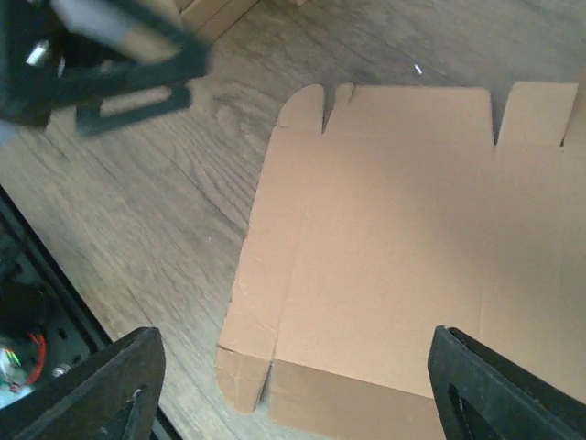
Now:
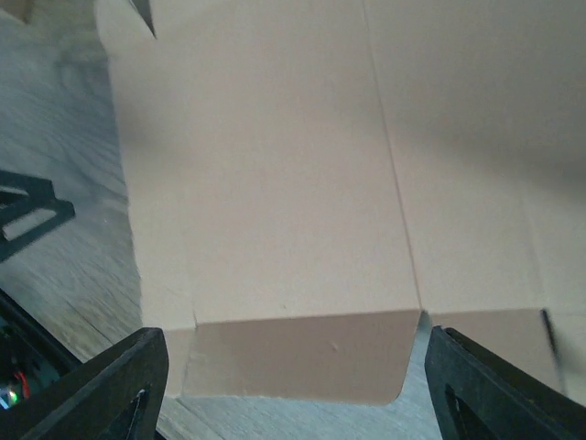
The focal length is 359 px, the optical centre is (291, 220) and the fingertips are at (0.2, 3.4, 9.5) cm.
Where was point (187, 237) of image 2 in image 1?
[292, 286]
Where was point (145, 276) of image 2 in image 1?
[236, 300]
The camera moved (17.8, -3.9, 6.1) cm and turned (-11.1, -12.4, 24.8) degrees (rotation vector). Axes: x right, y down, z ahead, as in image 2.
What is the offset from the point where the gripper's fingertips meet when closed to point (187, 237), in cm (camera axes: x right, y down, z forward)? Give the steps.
Same point in image 1: (292, 286)
Lens distortion: small
With the camera's turn undone = (292, 286) rotated by (11.1, 12.4, -24.8) degrees = (382, 195)
Disparity in x = 382 - 187 = 195 px
Pixels from centre = 382 - 291 = 91 px
Depth = (focal length * move right - pixels from centre * move ahead) / disparity = (359 * 17.8 - 91 * 6.1) / 195 = (6390.2 - 555.1) / 195 = 5835.1 / 195 = 29.9 cm
Right of the camera = (x - centre x) * depth / focal length = (187 - 291) * 29.9 / 359 = -8.7 cm
Down from the camera = (y - centre y) * depth / focal length = (237 - 220) * 29.9 / 359 = 1.4 cm
From the fingertips = (right, down, depth) - fingertips = (-8.7, 1.4, 29.9) - (0.2, 3.4, 9.5) = (-8.9, -2.0, 20.4) cm
Between the fingers? no
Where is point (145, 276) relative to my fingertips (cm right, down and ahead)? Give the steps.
Same point in image 1: (236, 300)
Lens distortion: small
With the camera's turn undone = (236, 300) rotated by (11.1, 12.4, -24.8) degrees = (335, 230)
Disparity in x = 335 - 145 = 190 px
Pixels from centre = 335 - 291 = 44 px
Depth = (focal length * move right - pixels from centre * move ahead) / disparity = (359 * 17.8 - 44 * 6.1) / 190 = (6390.2 - 268.4) / 190 = 6121.8 / 190 = 32.2 cm
Right of the camera = (x - centre x) * depth / focal length = (145 - 291) * 32.2 / 359 = -13.1 cm
Down from the camera = (y - centre y) * depth / focal length = (276 - 220) * 32.2 / 359 = 5.0 cm
From the fingertips = (right, down, depth) - fingertips = (-13.1, 5.0, 32.2) - (0.2, 3.4, 9.5) = (-13.3, 1.6, 22.7) cm
Between the fingers? no
